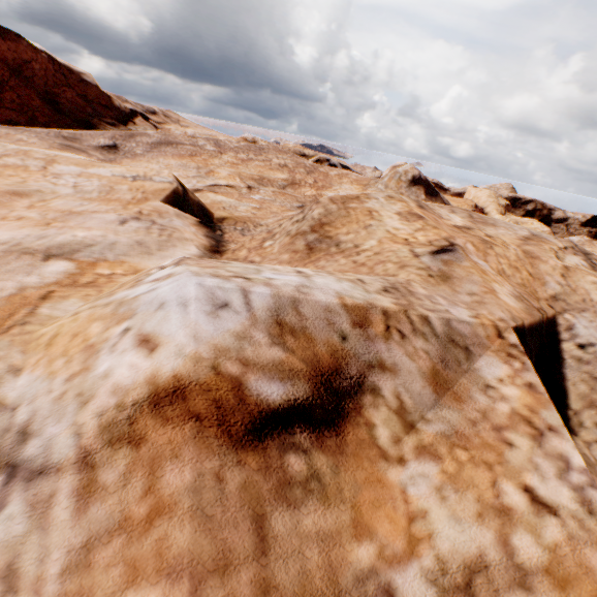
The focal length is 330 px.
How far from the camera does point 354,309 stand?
3.63 m

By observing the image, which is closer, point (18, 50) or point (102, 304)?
point (102, 304)

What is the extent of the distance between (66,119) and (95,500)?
33.9 meters

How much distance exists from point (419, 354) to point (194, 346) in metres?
2.38

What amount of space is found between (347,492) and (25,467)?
2429mm

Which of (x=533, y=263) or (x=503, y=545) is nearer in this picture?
(x=503, y=545)

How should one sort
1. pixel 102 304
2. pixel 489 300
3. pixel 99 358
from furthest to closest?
pixel 489 300
pixel 102 304
pixel 99 358

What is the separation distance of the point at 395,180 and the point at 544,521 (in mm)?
23460

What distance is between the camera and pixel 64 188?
26.1ft

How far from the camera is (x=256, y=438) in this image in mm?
2501

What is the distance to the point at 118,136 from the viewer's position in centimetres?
1857

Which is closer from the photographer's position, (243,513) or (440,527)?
(243,513)

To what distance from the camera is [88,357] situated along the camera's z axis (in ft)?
9.80

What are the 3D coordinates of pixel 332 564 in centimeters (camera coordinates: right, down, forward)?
(23, 180, 216)

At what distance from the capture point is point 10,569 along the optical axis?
203 cm

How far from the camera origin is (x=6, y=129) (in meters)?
14.2

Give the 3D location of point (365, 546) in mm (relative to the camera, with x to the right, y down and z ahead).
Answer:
(483, 1795, 2311)

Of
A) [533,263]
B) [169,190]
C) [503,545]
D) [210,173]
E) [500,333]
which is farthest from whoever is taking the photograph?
[210,173]

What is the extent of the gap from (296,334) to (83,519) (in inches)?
82.6

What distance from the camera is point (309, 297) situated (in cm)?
351

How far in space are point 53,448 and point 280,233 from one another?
597 cm

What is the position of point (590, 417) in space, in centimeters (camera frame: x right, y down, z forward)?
(428, 175, 471)

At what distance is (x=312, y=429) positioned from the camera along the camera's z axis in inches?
108
